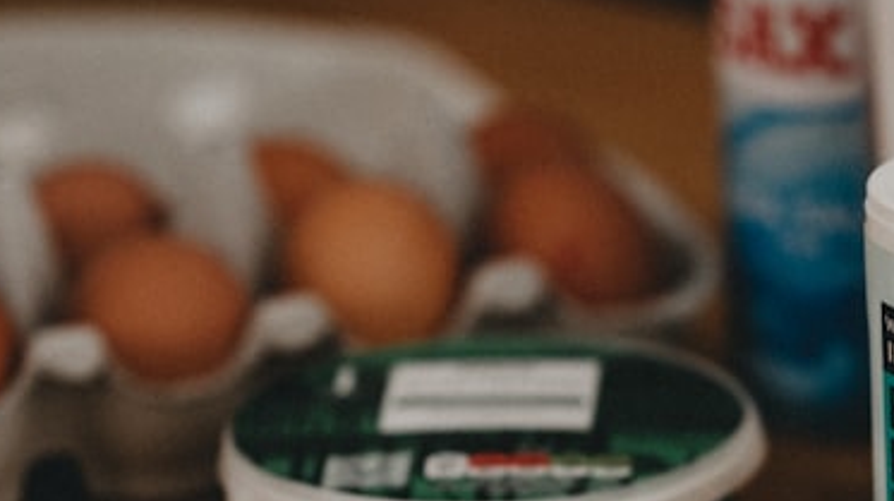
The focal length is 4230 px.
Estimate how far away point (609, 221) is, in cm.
110.6
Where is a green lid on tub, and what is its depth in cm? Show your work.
Pixel: (490, 420)
Endpoints: (231, 430), (748, 411)
Apparent span = √((748 - 231)² + (430 - 411)²) = 517 px
True span ≈ 12.0 cm
Depth = focal length × true span / apparent span = 4230 × 12.0 / 517 = 98.2 cm
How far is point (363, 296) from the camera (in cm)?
106.3
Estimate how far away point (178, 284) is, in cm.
104.5
